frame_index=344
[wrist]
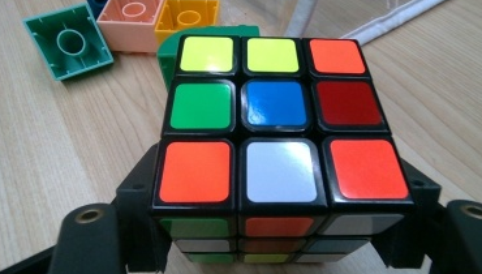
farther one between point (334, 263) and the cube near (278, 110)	point (334, 263)
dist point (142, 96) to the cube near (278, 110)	11 cm
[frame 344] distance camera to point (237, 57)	8 cm
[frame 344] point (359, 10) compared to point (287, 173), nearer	point (287, 173)
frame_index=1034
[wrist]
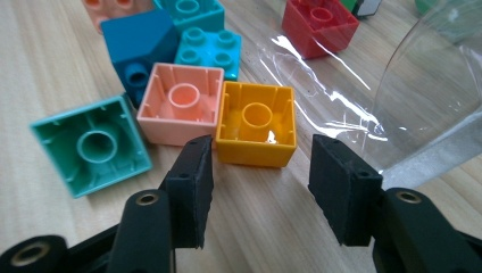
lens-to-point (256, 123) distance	10 cm
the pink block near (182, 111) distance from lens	9 cm
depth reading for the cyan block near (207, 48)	13 cm
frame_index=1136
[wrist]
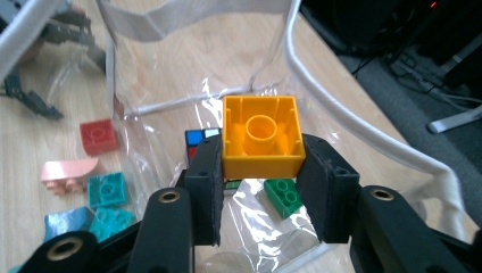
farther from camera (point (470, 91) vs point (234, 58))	point (470, 91)
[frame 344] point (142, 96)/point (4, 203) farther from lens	point (142, 96)
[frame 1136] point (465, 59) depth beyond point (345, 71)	110 cm
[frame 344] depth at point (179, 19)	15 cm
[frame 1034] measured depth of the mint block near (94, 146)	10 cm
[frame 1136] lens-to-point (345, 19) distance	148 cm
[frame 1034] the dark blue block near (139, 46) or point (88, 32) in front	the dark blue block near (139, 46)
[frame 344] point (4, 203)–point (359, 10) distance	23 cm
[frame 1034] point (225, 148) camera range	9 cm
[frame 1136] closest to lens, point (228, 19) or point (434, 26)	point (228, 19)
